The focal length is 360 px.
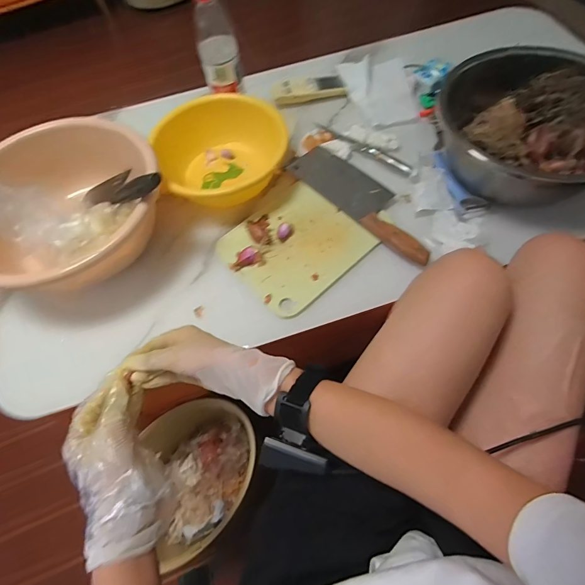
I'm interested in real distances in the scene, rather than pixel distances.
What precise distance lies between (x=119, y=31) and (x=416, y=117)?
5.186ft

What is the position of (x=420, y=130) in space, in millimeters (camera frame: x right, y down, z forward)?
(228, -289, 634)

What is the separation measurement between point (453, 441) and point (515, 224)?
0.395 meters

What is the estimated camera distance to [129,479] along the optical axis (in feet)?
1.147

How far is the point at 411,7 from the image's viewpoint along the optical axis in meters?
1.595

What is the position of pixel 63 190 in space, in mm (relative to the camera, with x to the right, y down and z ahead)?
(-333, -149, 517)

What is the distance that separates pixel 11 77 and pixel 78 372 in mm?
1880

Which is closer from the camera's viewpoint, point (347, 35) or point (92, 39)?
point (92, 39)

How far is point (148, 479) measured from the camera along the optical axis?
368 millimetres

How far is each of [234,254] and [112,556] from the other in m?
0.378

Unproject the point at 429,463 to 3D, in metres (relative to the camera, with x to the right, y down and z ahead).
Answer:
(0.117, 0.147, 0.305)

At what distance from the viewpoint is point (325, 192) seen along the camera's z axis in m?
0.586

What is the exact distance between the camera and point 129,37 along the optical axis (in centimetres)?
158.3

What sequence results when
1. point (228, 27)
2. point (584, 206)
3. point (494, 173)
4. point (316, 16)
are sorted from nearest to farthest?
1. point (494, 173)
2. point (228, 27)
3. point (584, 206)
4. point (316, 16)

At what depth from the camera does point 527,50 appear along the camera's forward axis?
0.502m

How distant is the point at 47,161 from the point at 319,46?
1.847 m

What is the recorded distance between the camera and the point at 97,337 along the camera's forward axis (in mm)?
500

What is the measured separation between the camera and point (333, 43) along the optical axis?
72.44 inches

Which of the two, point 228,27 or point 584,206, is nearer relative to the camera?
point 228,27

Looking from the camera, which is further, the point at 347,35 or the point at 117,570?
the point at 347,35

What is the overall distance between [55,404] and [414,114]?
71.9cm

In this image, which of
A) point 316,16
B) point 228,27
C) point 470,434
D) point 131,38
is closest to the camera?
point 470,434

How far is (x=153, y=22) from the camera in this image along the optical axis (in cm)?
159.5
